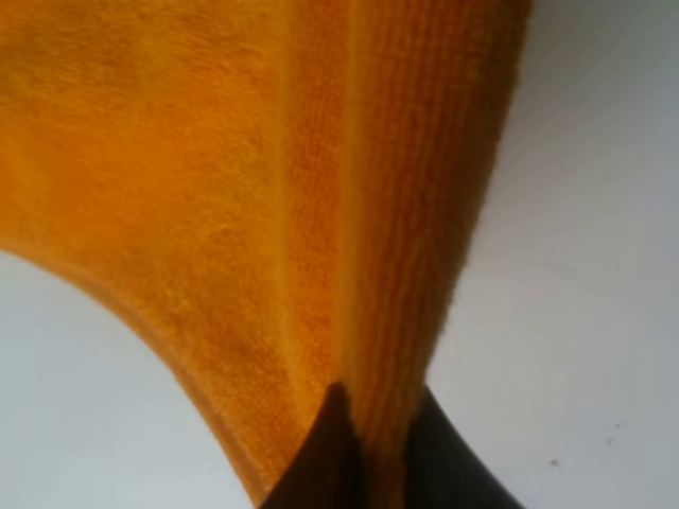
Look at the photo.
(1) What's the camera depth reading for the spot at pixel (119, 438) in cm? Round it. Leave out the unit.
Solution: 24
(2) Quick check: how far is the spot at pixel (111, 86) from the spot at pixel (415, 396) in cm? Round it. Leave out the unit.
Solution: 13
(3) does the camera sit more than 10 cm from the spot at pixel (536, 118)
Solution: yes
(4) From this vantage point, how far off is the spot at pixel (64, 323) in cm? Round it. Leave out the unit.
Solution: 23
